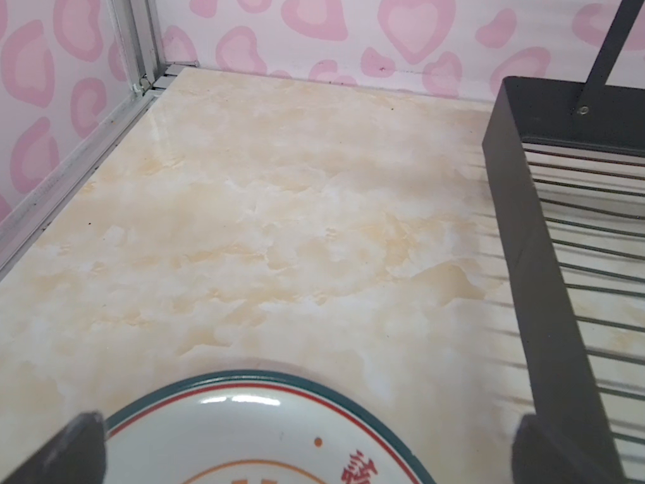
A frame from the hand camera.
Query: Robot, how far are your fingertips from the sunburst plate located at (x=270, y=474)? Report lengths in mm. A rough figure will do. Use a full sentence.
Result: The sunburst plate located at (x=270, y=474) is located 103 mm from the end effector's fingertips.
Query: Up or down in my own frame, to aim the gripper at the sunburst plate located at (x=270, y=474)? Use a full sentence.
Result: To aim directly at the sunburst plate located at (x=270, y=474), the end effector must shift, in its own frame, down.
